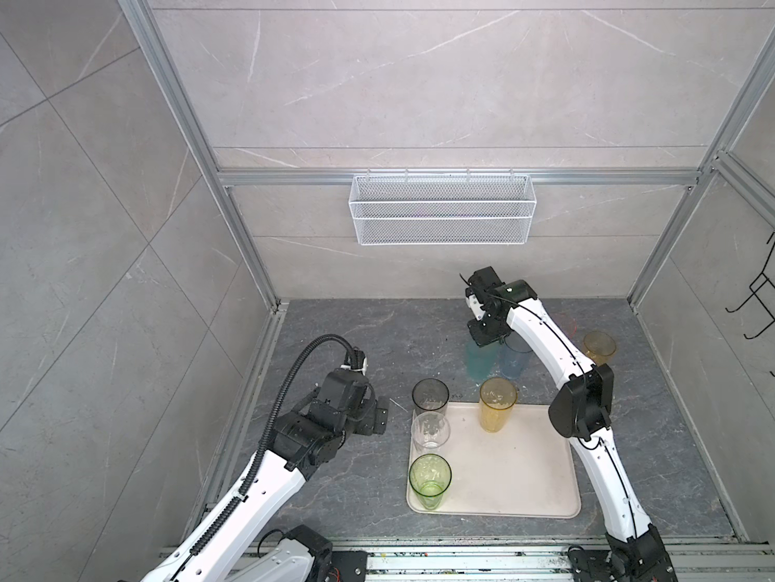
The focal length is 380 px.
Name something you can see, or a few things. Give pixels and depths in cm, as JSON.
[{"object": "clear tumbler glass", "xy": [431, 429], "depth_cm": 87.0}, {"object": "tall green tumbler glass", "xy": [430, 480], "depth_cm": 84.6}, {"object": "dark grey tumbler glass", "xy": [428, 395], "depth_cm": 85.8}, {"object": "white wire mesh basket", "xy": [433, 217], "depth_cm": 95.8}]
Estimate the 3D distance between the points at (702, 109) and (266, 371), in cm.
125.3
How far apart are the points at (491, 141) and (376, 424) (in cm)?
68.9
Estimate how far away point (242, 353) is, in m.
1.061
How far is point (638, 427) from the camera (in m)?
0.958
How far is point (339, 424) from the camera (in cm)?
56.8
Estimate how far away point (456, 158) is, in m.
0.916
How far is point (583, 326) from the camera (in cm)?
117.8
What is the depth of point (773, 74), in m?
0.769
